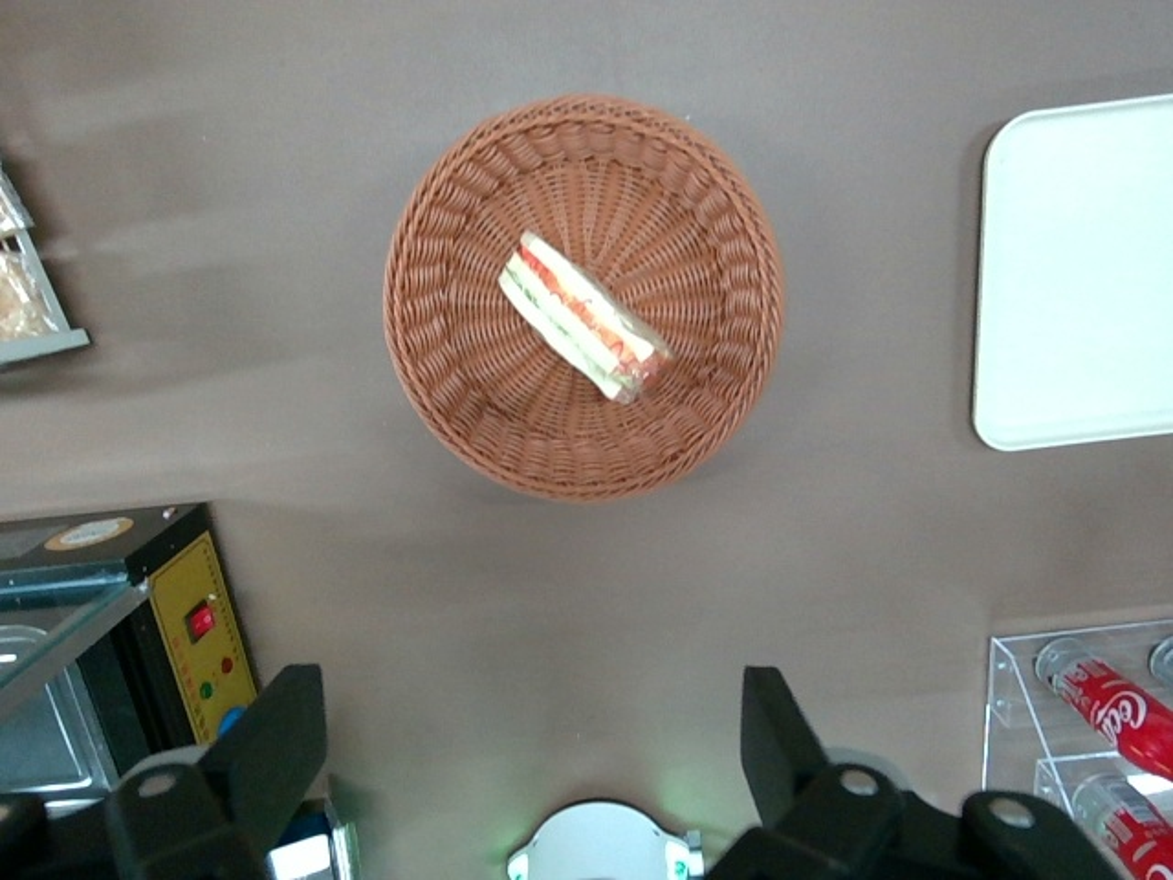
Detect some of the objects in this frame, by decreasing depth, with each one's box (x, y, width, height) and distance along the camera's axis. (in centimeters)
red cola bottle: [1072, 774, 101, 106]; 60.9 cm
white tray: [973, 95, 200, 356]; 57.9 cm
red cola bottle: [1036, 638, 137, 143]; 56.2 cm
wrapped sandwich: [0, 251, 59, 90]; 55.0 cm
brown wicker basket: [385, 95, 398, 405]; 53.6 cm
wrapped sandwich: [499, 231, 174, 172]; 48.6 cm

